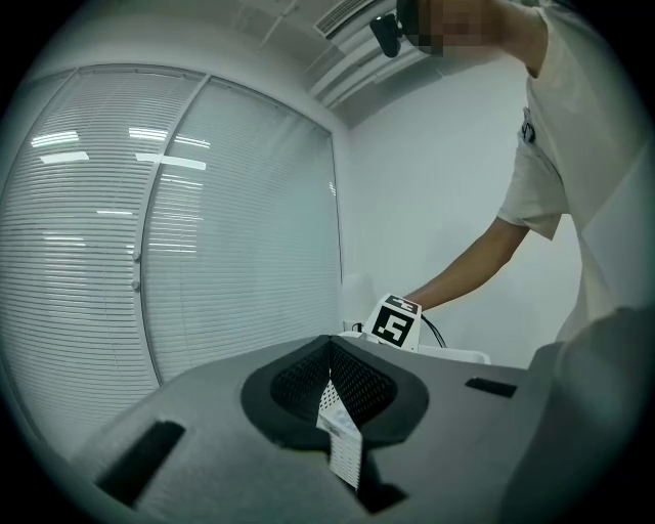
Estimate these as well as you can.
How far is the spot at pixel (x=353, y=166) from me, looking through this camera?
1338 mm.

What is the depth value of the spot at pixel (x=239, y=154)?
669 mm.

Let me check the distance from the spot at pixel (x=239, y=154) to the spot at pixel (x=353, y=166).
1035 mm.

